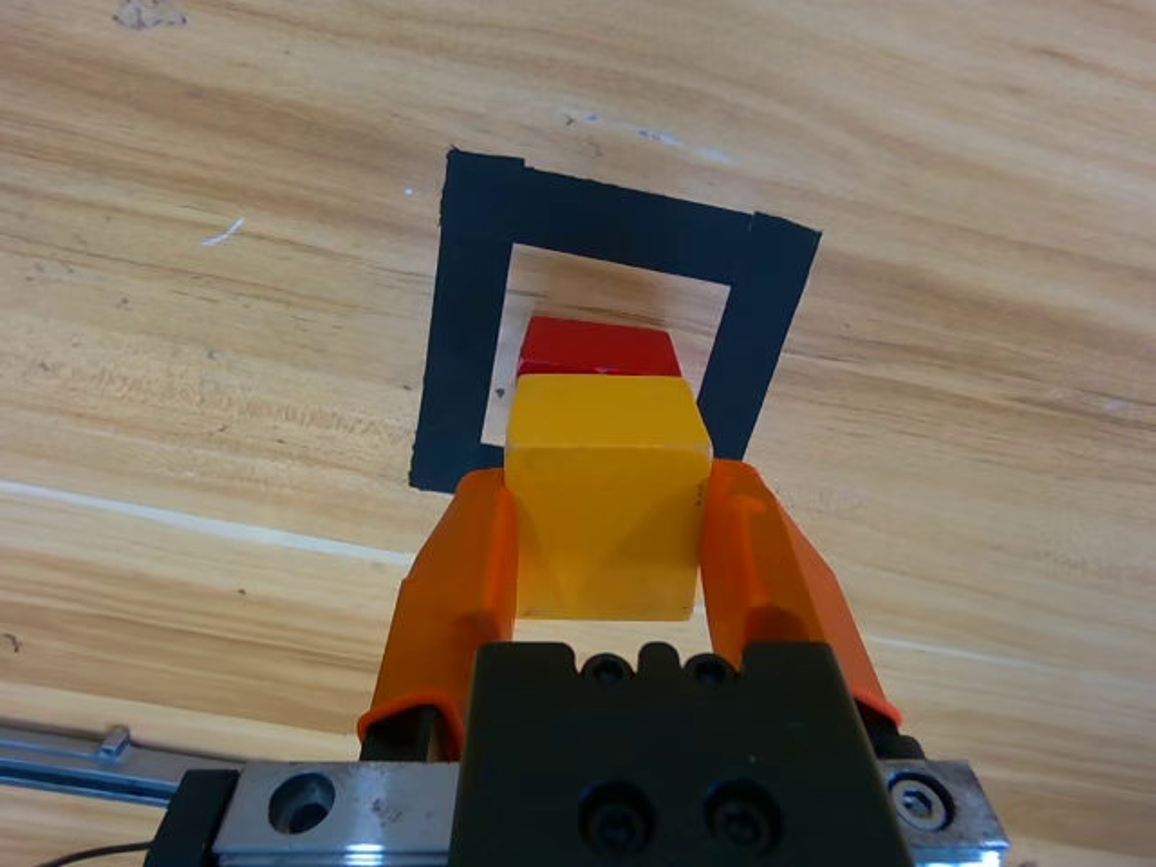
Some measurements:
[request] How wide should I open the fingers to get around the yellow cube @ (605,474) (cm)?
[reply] 3.6
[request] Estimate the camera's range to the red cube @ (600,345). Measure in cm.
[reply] 18.6
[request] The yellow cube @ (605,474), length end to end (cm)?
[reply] 5.3
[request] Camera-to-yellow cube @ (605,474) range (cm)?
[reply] 13.3
